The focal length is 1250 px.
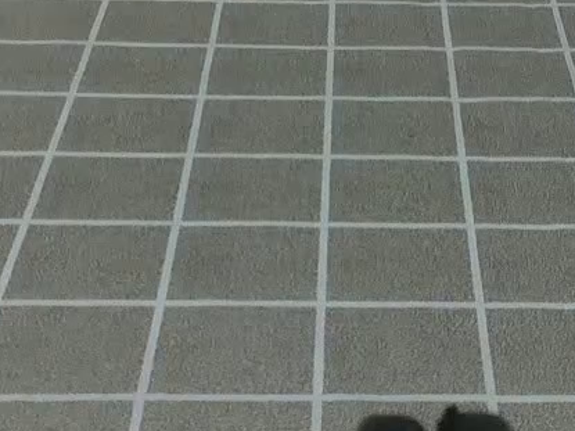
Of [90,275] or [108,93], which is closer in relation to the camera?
[90,275]

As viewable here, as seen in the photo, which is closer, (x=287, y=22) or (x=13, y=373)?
(x=13, y=373)

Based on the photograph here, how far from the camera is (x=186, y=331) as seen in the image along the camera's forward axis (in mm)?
422

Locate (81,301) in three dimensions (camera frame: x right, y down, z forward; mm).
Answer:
(-70, 29, 436)

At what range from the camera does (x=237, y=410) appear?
393mm

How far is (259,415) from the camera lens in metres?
0.39

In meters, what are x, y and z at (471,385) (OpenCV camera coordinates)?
(0.059, 0.055, 0.400)

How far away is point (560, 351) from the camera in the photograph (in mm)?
412

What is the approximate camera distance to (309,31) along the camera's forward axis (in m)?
0.58

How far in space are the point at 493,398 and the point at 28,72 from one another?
10.47 inches

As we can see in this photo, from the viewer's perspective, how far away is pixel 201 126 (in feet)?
1.71

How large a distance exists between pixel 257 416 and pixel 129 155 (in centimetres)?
15.2

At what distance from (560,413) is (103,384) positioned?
5.67 inches

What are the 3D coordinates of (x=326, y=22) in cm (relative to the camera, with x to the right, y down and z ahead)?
(1.8, -9.1, 58.8)

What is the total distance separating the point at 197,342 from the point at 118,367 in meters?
0.03

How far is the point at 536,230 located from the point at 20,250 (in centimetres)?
18.8

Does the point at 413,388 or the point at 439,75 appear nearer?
the point at 413,388

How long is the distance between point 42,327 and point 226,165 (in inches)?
4.25

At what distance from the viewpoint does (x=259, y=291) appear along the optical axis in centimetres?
43.8

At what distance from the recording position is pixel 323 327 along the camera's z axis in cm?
42.3

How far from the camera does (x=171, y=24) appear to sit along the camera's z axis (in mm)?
587
